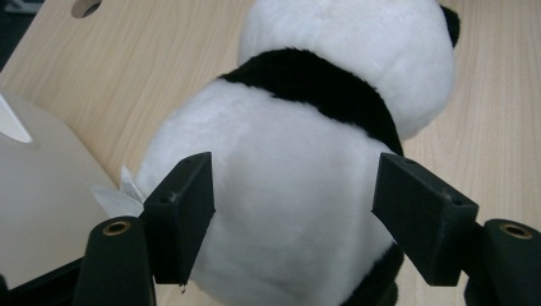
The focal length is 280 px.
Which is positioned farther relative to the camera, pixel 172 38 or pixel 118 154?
pixel 172 38

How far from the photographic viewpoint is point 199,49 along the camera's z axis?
304mm

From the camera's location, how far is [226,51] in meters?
0.294

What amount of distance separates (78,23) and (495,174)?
493mm

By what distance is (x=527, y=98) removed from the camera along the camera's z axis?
211 millimetres

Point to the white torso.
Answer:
(287, 191)

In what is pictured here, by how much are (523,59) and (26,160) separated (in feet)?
1.210

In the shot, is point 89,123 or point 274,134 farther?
point 89,123

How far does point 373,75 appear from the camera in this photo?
0.132 metres

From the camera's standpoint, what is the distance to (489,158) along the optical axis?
0.666 feet

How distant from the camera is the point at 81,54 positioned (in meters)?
0.347

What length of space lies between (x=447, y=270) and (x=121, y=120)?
31.1 centimetres

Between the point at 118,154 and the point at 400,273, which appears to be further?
the point at 118,154

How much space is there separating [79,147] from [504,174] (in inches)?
14.12

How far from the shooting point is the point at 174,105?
28.5 cm

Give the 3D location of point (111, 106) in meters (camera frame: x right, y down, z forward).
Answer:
(-0.176, -0.052, 0.305)

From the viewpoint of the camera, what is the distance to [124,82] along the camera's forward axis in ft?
1.026

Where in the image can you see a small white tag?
(118,196)

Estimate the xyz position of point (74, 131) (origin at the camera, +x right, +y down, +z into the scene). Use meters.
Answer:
(-0.217, -0.023, 0.304)
